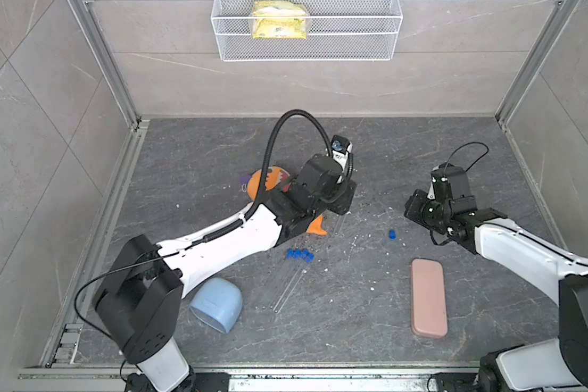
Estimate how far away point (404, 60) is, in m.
1.11
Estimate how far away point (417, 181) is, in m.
1.08
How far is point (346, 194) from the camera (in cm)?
74.4
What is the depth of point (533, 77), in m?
1.12
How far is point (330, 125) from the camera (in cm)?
121.8
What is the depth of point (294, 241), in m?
0.97
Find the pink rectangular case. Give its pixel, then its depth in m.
(427, 282), 0.871 m
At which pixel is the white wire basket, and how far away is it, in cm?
(370, 29), 90.3 cm
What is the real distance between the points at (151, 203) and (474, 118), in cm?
100.9
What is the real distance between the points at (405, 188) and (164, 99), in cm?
77.9
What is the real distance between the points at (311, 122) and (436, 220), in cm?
32.1
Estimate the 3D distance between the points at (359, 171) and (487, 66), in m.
0.49
